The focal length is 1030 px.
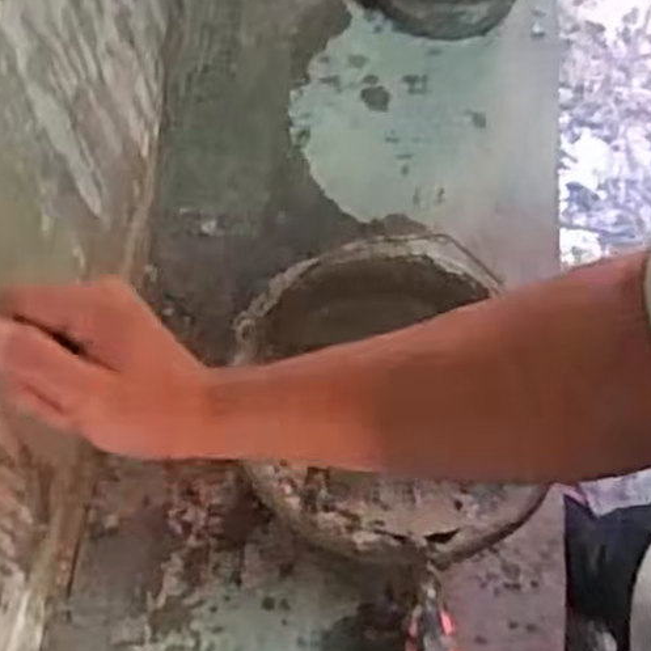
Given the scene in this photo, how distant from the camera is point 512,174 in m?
1.071

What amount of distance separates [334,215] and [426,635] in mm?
467

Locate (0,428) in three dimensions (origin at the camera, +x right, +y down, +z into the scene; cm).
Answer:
(-22.5, 7.1, 70.2)

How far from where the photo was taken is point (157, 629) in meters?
0.896

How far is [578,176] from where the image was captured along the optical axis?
1.730 m

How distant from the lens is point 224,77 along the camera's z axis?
1126 millimetres

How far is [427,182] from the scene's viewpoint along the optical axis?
42.19 inches

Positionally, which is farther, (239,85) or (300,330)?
(239,85)

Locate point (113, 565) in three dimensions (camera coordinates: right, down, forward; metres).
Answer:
(-0.187, 0.207, 0.909)

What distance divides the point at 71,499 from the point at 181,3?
1.644 feet

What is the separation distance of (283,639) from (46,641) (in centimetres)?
19.9

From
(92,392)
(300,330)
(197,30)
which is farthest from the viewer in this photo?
(197,30)

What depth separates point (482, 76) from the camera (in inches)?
44.14

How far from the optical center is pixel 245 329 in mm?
829

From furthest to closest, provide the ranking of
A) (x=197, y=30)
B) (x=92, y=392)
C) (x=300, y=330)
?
1. (x=197, y=30)
2. (x=300, y=330)
3. (x=92, y=392)

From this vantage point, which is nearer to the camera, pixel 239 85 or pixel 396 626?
pixel 396 626

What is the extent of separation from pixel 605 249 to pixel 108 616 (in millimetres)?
1082

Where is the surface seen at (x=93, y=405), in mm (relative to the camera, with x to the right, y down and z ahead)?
(-115, 39, 504)

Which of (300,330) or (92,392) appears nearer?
(92,392)

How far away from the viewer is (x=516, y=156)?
1.079 meters

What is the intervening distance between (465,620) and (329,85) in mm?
562

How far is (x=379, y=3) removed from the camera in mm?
1166

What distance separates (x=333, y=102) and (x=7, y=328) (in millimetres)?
689
